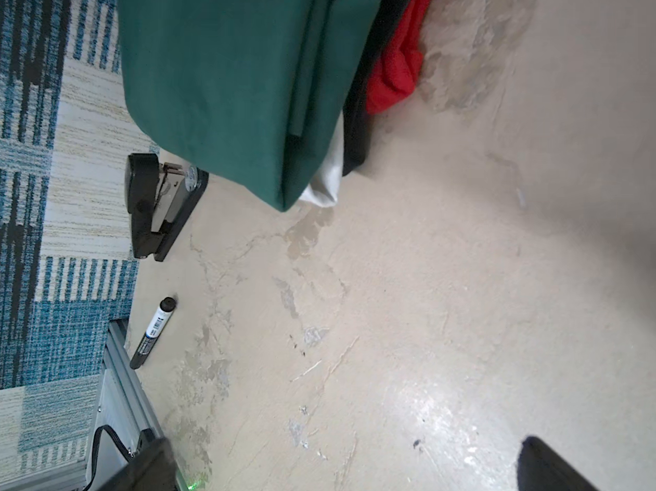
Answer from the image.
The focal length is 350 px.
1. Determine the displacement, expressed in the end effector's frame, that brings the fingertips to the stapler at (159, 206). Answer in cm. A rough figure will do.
20 cm to the left, then 4 cm down, then 31 cm forward.
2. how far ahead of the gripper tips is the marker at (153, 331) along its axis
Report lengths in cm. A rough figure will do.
29 cm.
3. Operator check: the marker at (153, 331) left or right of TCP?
Left.
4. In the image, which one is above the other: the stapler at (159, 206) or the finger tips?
The stapler at (159, 206).
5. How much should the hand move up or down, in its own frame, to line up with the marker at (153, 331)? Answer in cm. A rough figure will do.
18 cm down.
